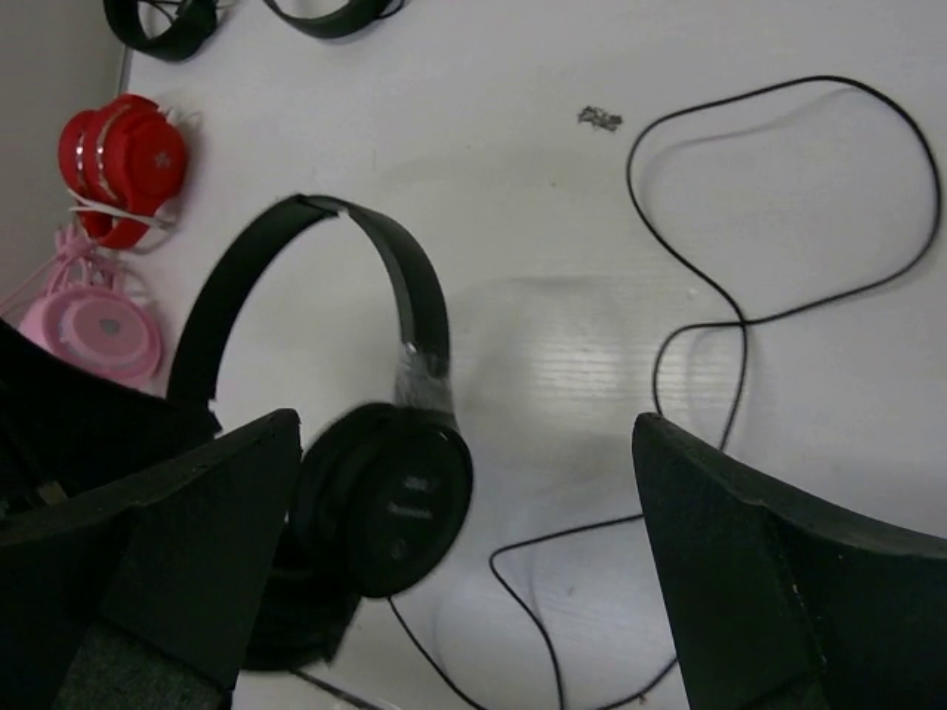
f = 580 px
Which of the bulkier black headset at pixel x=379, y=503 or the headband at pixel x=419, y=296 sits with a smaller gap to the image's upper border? the headband
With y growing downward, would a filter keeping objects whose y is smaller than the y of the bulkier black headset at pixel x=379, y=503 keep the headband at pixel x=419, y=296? yes
